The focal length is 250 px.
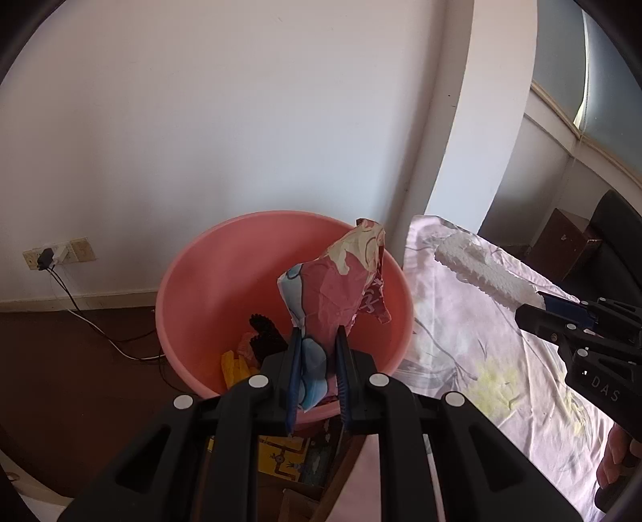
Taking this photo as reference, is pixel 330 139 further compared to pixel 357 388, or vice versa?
pixel 330 139

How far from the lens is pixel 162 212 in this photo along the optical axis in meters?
0.544

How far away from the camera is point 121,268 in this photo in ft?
2.017

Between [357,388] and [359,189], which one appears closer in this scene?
[357,388]

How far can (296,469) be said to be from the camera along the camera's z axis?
26.6 centimetres

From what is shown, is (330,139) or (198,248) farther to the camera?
(330,139)

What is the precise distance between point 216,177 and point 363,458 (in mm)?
598

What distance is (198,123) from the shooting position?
16.57 inches

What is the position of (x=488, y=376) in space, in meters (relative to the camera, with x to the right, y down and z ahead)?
(0.169, 0.104, 0.187)

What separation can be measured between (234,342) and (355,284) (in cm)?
26.6

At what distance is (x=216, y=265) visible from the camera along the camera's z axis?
25.7 cm

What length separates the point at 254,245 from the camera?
0.283 metres

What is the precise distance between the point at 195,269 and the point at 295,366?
188 millimetres

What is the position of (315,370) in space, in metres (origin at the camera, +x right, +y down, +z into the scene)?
(-0.002, 0.044, 0.104)

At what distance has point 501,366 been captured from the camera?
19.7 cm

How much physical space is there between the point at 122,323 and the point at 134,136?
0.641m

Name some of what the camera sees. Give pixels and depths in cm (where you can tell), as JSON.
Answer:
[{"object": "pink bucket", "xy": [200, 281], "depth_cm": 23.8}, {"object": "trailing cable", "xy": [65, 288]}]

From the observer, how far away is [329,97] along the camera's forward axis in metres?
0.450
